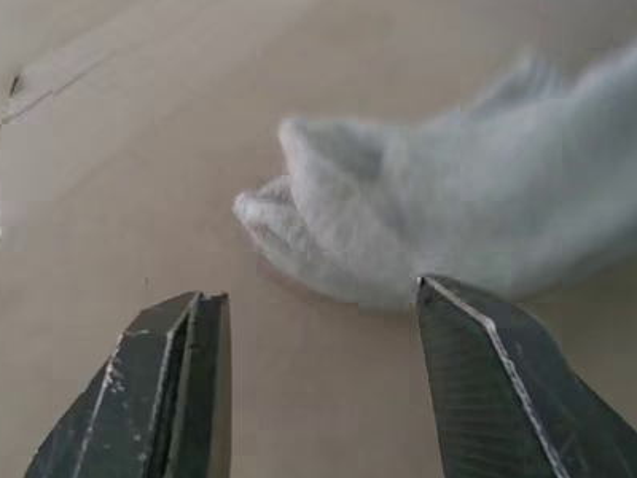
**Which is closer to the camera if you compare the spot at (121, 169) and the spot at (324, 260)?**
The spot at (324, 260)

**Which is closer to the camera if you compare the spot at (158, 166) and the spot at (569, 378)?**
The spot at (569, 378)

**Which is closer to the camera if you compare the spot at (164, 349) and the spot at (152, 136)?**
The spot at (164, 349)

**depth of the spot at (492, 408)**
7.1 cm

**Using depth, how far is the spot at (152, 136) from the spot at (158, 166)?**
1.6 cm

